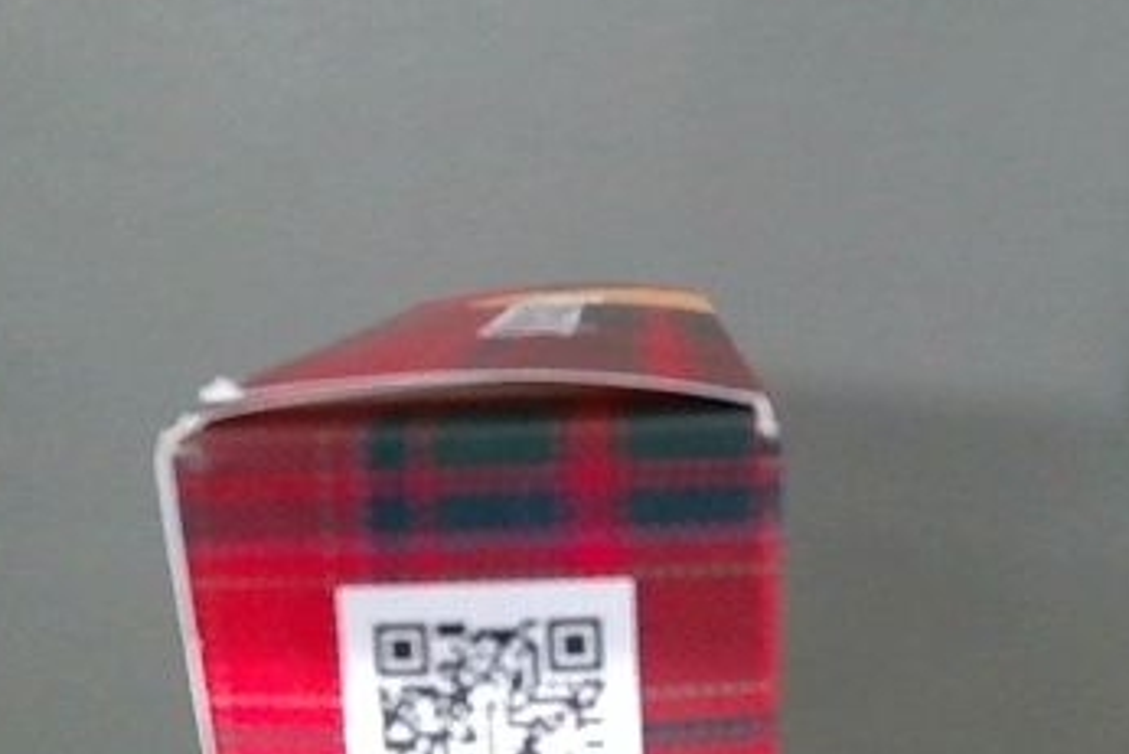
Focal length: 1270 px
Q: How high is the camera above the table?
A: about 44.0cm
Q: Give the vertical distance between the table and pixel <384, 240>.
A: about 0.0cm
